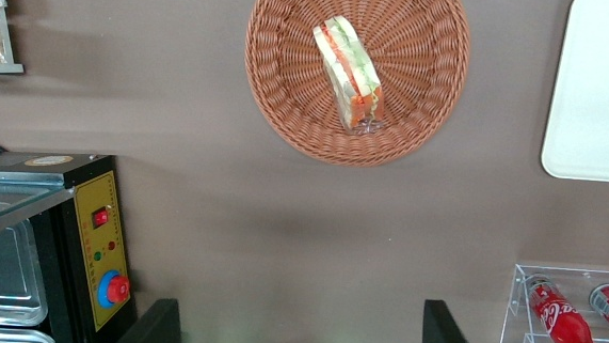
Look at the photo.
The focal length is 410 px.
- how far forward along the approach axis is the sandwich @ (348, 74) relative to the finger tips
- Measured along the approach axis, the fingertips are short of the sandwich @ (348, 74) by 35.1 cm.
- Q: Based on the wrist camera image, which vertical direction must the end effector shift to point directly at the sandwich @ (348, 74)?
- In the wrist camera image, pointing straight at the sandwich @ (348, 74) requires the gripper to move up.
- Operator question: is the sandwich @ (348, 74) on the right of the gripper? True or false?
- true
